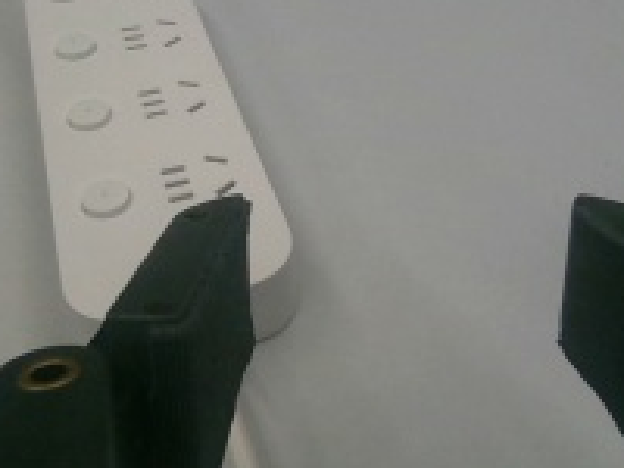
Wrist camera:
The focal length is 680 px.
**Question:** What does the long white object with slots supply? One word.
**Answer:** Electricity

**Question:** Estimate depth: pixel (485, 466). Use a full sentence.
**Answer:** As far as I can tell, pixel (485, 466) is 19.7 cm from the camera.

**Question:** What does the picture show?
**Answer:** A white power strip lies on a plain light grey surface, with the dark jaws of an open gripper in front.

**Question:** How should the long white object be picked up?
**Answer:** Grip it firmly across its narrow sides and avoid pulling on its cord.

